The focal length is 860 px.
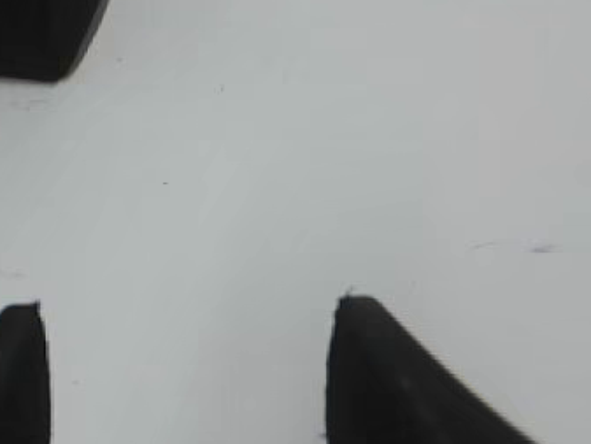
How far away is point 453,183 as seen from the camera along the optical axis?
1.351 ft

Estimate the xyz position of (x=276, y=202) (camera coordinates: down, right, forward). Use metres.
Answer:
(-0.009, -0.009, 0.396)

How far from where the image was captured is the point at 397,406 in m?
0.09

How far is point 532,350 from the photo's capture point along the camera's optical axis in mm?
369

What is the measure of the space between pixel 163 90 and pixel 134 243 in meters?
0.09

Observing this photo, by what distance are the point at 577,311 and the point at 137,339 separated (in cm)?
18.5

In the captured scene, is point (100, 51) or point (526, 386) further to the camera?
point (100, 51)

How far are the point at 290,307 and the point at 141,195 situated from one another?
87 millimetres

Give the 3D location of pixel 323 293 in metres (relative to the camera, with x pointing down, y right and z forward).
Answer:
(0.031, 0.012, 0.372)

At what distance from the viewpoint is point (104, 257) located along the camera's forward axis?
0.37m

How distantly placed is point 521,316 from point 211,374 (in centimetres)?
13.3

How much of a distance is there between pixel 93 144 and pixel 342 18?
155mm

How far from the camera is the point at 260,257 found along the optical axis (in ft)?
1.25

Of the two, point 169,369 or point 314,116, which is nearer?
point 169,369

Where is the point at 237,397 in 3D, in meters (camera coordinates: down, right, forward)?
(0.069, -0.023, 0.342)

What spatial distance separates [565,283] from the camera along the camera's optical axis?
388 mm

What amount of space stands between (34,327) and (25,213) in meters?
0.29

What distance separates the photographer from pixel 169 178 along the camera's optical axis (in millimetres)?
397

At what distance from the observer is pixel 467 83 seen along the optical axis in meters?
0.45

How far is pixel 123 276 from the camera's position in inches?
14.44
